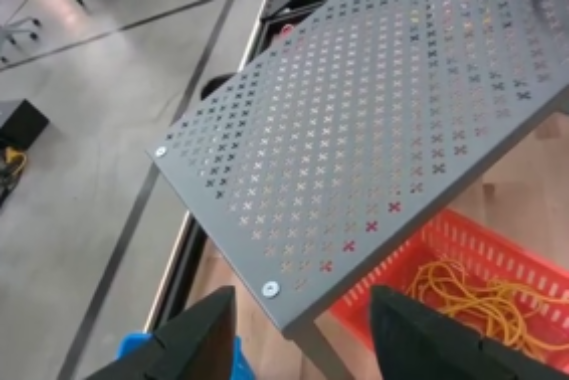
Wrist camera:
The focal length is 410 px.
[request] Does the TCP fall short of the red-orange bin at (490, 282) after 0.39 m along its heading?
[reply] no
